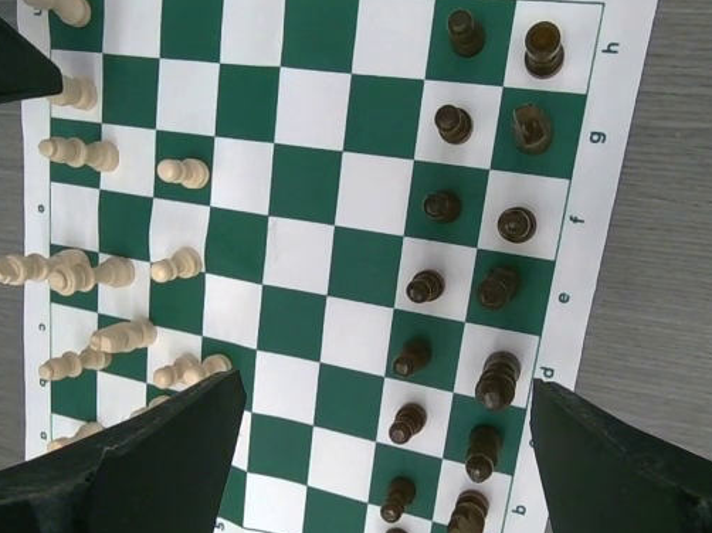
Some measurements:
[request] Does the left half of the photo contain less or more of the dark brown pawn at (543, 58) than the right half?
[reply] Less
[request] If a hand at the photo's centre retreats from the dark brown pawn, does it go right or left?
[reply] Left
